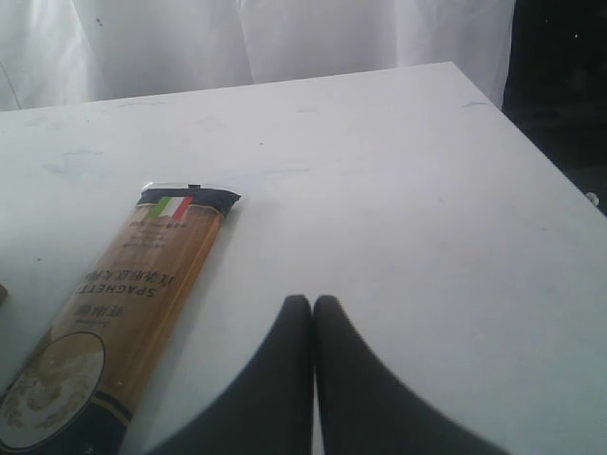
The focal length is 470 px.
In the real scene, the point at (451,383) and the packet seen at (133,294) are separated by 22 centimetres, point to point.
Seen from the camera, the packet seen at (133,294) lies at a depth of 32 centimetres.
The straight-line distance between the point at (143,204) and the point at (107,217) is 6 centimetres.
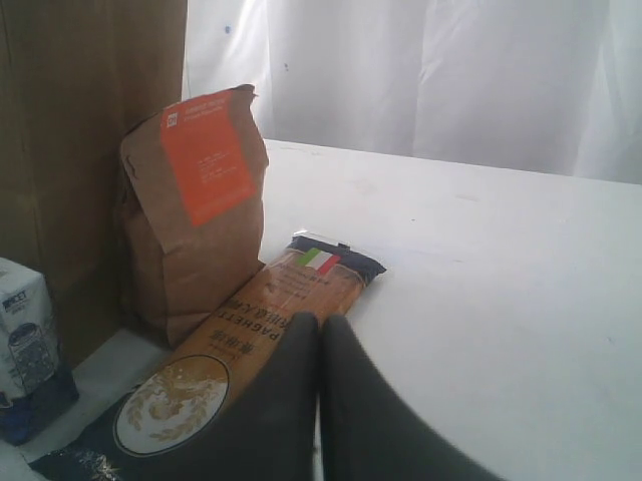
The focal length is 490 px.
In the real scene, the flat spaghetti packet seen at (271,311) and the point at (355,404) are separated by 29 centimetres, point to point.
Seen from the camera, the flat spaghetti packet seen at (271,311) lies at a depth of 36 centimetres.
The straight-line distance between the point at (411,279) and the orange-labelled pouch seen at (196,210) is 22 centimetres.
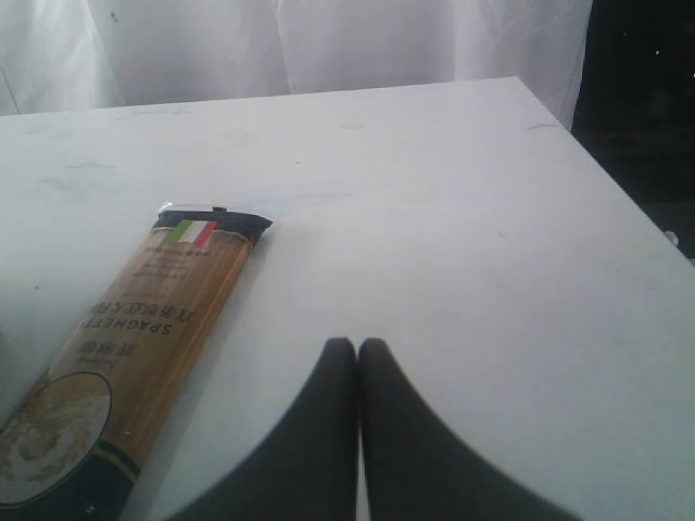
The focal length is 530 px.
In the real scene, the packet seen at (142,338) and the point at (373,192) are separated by 26 centimetres, point to point.
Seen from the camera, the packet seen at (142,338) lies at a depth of 33 centimetres.
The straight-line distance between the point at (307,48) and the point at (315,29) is 3 centimetres.
